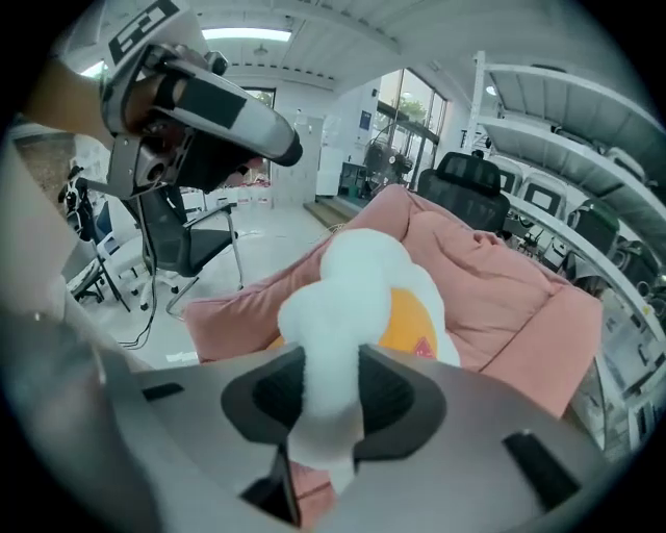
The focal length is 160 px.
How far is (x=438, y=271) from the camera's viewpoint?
0.326 metres

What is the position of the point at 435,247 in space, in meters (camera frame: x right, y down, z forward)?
(0.236, -0.044, 0.339)

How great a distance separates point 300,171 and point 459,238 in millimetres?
3446

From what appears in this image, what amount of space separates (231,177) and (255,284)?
13.41 inches

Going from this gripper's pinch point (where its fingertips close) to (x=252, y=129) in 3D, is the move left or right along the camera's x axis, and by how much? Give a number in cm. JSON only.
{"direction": "left", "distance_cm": 4.2}

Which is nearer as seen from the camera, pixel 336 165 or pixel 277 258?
pixel 277 258

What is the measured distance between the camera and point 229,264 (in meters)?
1.563

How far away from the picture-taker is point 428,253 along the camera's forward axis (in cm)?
35.1

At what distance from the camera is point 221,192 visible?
2.552 m

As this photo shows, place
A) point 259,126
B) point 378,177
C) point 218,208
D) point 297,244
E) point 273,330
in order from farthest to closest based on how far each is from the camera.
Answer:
1. point 378,177
2. point 297,244
3. point 218,208
4. point 273,330
5. point 259,126

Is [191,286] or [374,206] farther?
[191,286]

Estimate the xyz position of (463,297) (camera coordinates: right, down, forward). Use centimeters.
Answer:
(27.1, 6.8, 28.0)

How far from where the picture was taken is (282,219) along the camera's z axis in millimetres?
2707

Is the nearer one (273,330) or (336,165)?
(273,330)

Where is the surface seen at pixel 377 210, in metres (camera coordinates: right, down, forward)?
(0.116, -0.157, 0.430)

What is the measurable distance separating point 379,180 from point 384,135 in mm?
1368

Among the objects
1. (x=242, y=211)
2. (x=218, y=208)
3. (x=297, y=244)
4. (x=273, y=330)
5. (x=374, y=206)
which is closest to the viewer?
(x=273, y=330)

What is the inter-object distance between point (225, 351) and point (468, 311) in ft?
1.890

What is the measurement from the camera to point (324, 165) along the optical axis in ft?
10.162

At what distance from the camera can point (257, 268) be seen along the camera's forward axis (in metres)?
1.568

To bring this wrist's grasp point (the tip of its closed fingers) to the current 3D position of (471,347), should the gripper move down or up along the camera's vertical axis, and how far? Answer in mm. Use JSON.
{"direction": "down", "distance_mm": 123}

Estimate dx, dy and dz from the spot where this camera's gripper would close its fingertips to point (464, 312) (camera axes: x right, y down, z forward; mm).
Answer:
(282, 49, 170)

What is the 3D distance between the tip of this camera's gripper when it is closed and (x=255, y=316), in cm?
32.0

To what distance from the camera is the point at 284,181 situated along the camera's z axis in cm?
295.1

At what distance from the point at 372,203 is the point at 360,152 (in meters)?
4.232

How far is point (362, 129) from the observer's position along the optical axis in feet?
10.732

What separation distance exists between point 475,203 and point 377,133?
14.277ft
